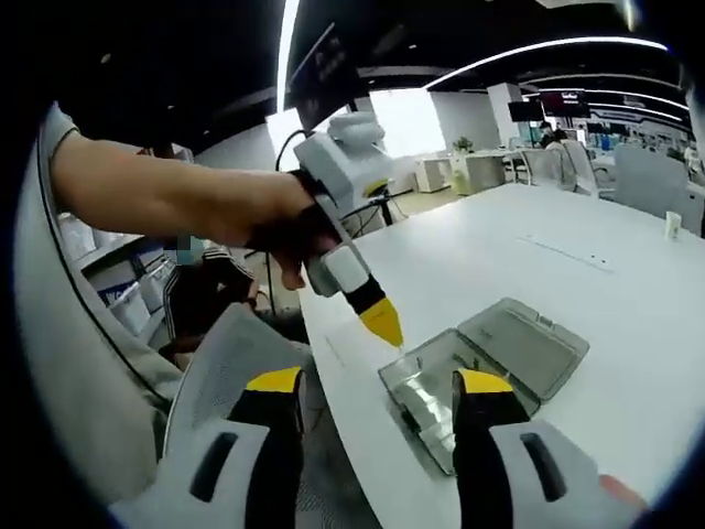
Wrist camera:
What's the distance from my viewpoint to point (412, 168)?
182.6 inches.
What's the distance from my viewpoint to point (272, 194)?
5.9 inches.
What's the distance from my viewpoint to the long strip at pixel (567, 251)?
15.8 inches.
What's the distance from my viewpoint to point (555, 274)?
14.1 inches.
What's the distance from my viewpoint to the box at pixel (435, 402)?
9.5 inches.
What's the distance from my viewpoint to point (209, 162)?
126.4 inches.
